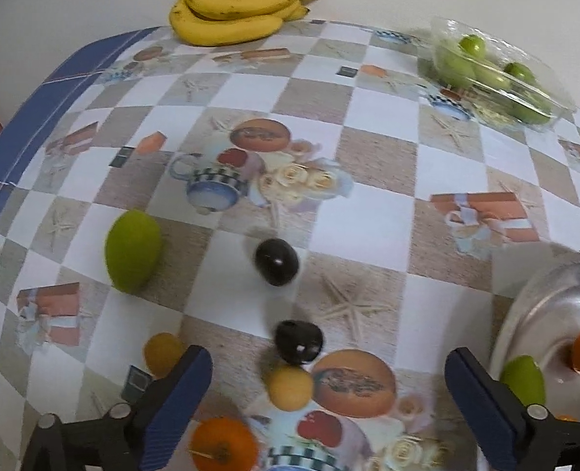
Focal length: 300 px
the spot at pixel 511,221 distance from lens ... 197 mm
the spot at pixel 251,330 distance from lens ... 172 mm
the spot at pixel 526,210 distance from lens ... 201 mm
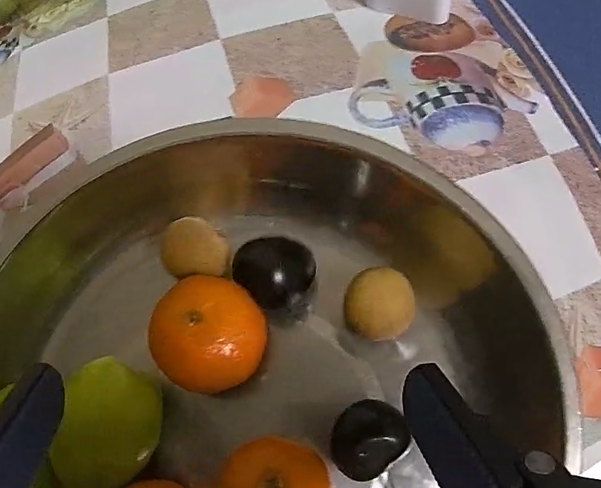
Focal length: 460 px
the spot at pixel 78,149 distance from lens ... 211 mm
the spot at pixel 133,460 distance from lens ... 131 mm
the spot at pixel 260,182 distance from lens ... 179 mm
